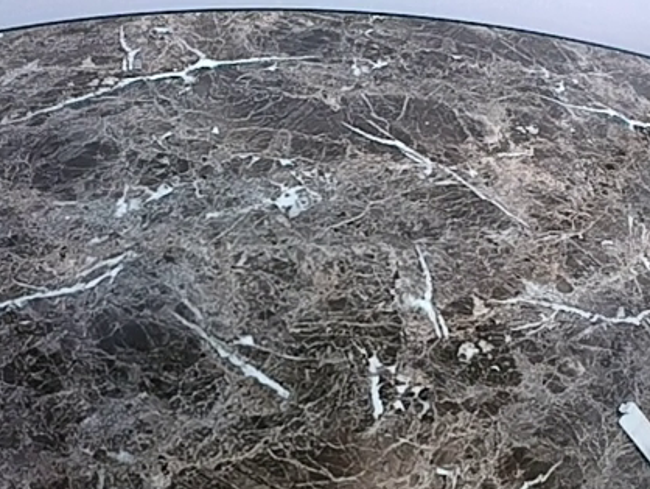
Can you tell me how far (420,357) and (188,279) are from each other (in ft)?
0.51

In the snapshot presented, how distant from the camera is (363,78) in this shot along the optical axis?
469 millimetres

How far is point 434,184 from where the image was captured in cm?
41.3

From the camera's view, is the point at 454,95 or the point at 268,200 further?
the point at 454,95

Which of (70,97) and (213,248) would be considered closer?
(213,248)

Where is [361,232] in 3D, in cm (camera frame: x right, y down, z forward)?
(2.5, -0.8, 37.2)

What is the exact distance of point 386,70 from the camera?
0.48 meters

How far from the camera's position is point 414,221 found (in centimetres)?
38.8

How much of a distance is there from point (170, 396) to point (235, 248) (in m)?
0.11

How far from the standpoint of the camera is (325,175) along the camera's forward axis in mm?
394

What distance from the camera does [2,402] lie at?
25.6 cm

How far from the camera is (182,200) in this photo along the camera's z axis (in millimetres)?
357

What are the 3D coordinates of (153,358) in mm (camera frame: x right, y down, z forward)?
(-99, 66, 292)

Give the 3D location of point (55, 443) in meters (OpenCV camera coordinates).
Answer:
(-0.148, 0.108, 0.253)

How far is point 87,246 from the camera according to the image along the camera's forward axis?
32.3 cm

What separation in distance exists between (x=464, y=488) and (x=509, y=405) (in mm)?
65

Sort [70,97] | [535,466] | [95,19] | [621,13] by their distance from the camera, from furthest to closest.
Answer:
1. [621,13]
2. [95,19]
3. [70,97]
4. [535,466]

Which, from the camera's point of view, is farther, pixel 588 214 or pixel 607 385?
pixel 588 214

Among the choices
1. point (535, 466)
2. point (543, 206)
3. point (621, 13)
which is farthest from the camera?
point (621, 13)

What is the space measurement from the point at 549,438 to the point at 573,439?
0.02 m

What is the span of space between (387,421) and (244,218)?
16.2 centimetres

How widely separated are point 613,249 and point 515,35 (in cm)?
30.4

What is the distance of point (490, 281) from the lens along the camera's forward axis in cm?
37.3
